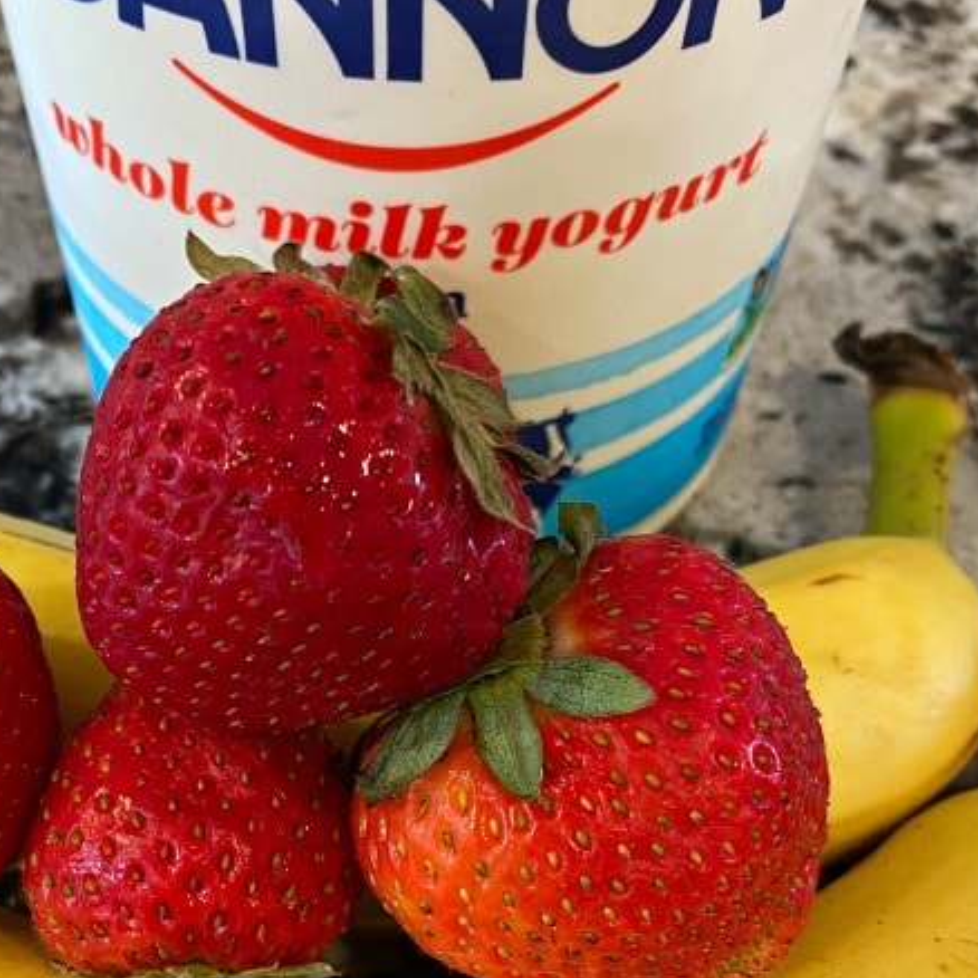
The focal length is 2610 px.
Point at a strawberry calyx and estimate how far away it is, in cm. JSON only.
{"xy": [416, 362], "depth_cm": 24.1}
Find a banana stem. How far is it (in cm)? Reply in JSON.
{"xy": [909, 429], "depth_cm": 33.4}
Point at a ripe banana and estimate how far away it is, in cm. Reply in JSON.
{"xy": [825, 592], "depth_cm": 29.5}
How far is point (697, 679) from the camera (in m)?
0.250
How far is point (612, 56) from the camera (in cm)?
25.2
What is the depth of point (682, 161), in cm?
26.8
